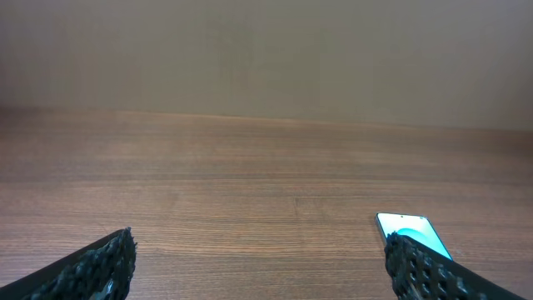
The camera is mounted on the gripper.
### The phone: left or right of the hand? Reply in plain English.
In this image, the phone sits on the gripper's right.

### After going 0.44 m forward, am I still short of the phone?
no

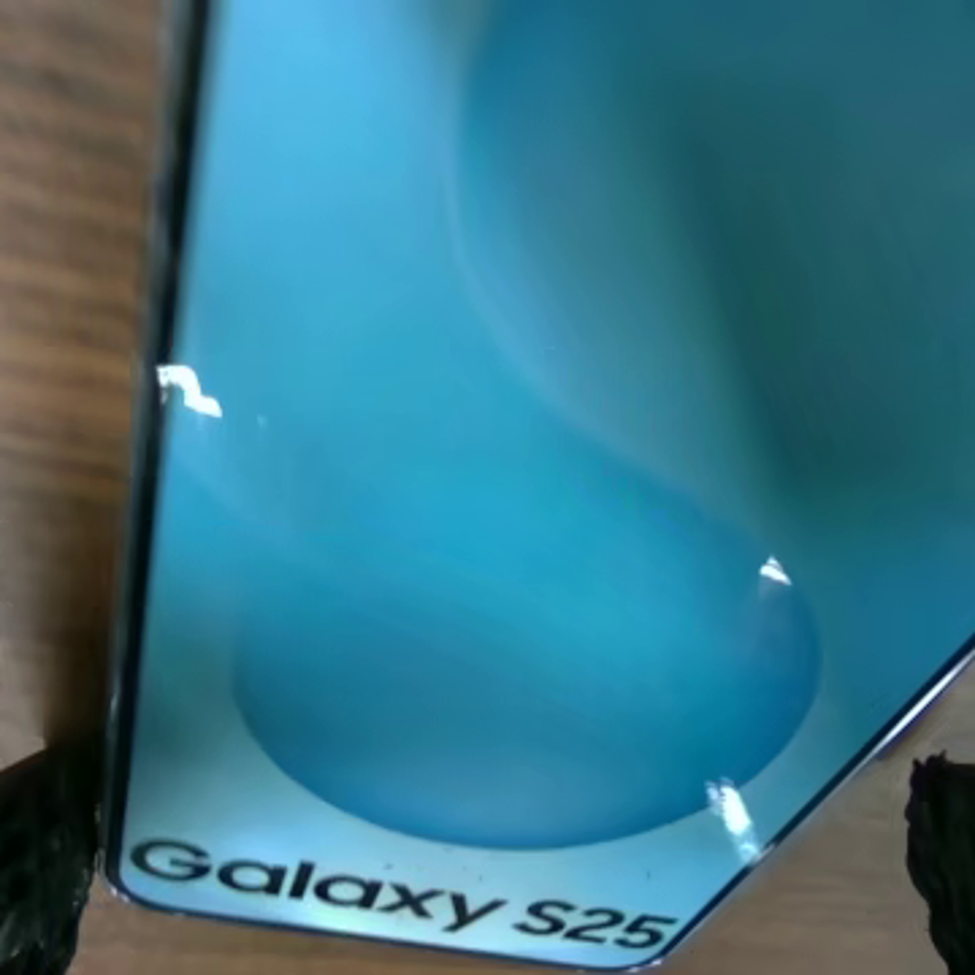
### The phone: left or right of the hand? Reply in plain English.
In this image, the phone sits on the gripper's right.

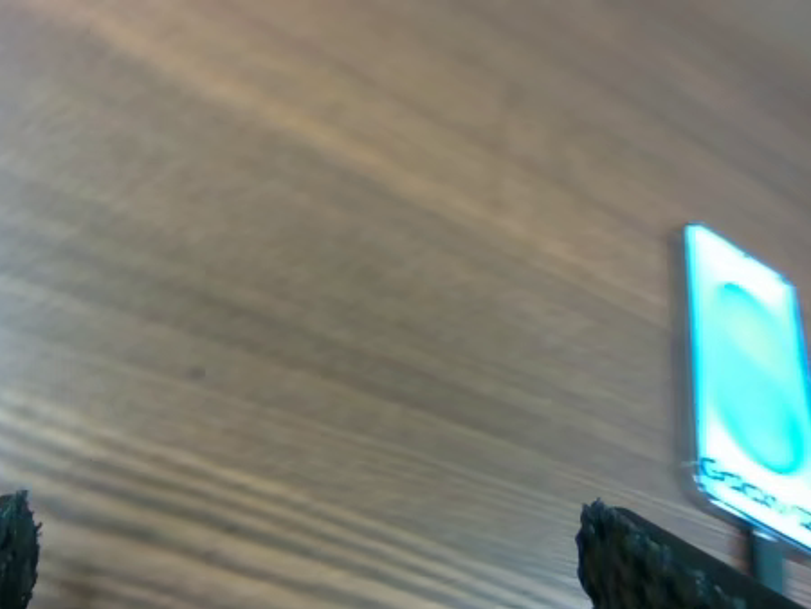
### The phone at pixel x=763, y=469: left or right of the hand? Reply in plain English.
In this image, the phone sits on the gripper's right.

